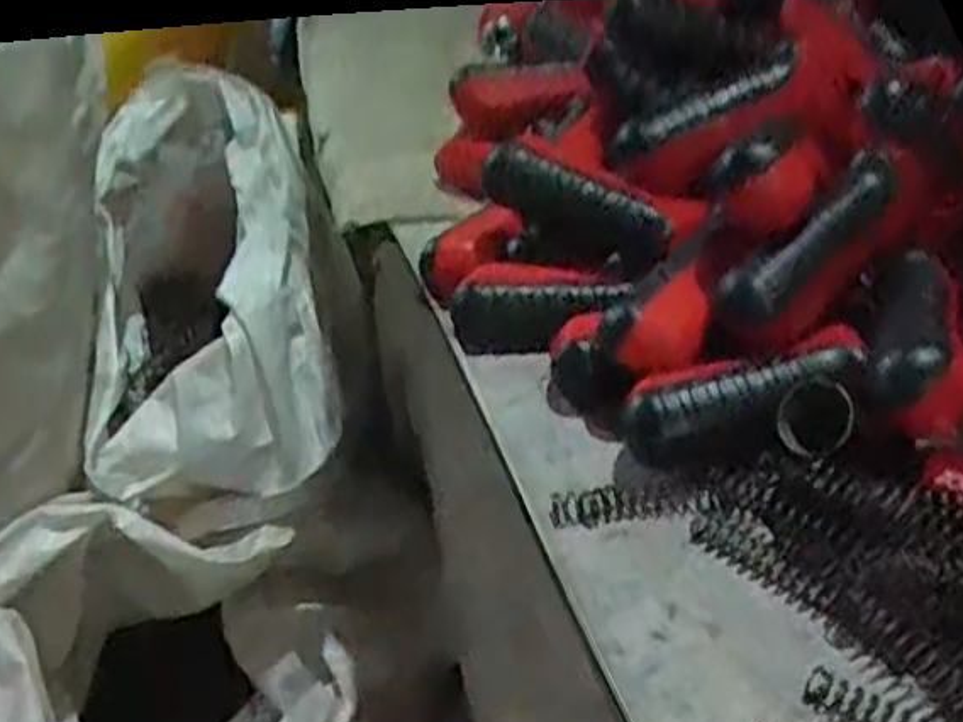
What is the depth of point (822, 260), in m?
0.48
